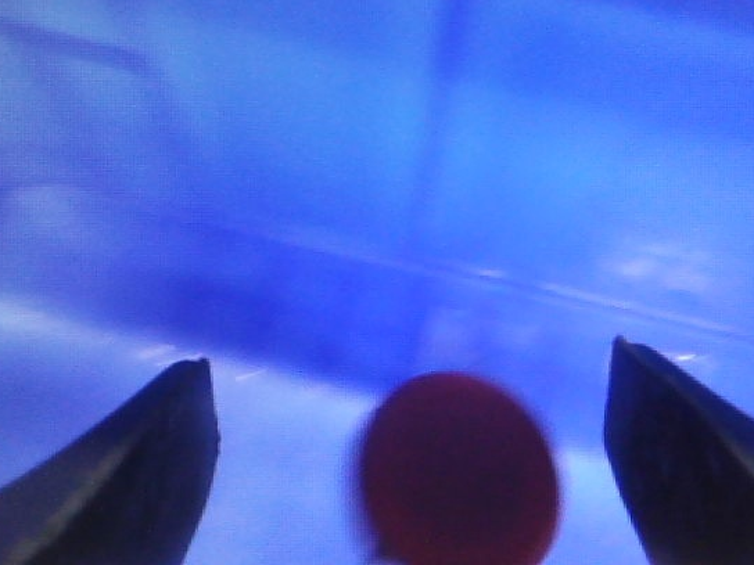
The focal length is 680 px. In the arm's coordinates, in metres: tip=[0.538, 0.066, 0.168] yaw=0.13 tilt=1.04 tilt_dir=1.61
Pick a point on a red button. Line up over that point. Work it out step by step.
Red button: pixel (460, 468)
Going straight down, the gripper lands at: (407, 428)
Error right in the image ~ 0.009 m
Error up in the image ~ -0.006 m
Image right, in the arm's axes = (cos(yaw), sin(yaw)) = (cos(0.13), sin(0.13)) = (0.992, 0.130)
Image up, in the arm's axes = (-sin(yaw), cos(yaw)) = (-0.130, 0.992)
Move = error right * image right + error up * image up = 0.009 * (0.992, 0.130) + (-0.006) * (-0.130, 0.992) = (0.010, -0.005) m
New position = tip + move = (0.538, 0.066) + (0.010, -0.005) = (0.548, 0.061) m
Length of the move = sqrt(0.010**2 + (-0.005)**2) = 0.011 m
Lined up before moving (within 0.02 m)? 0.011 < 0.02, so yes
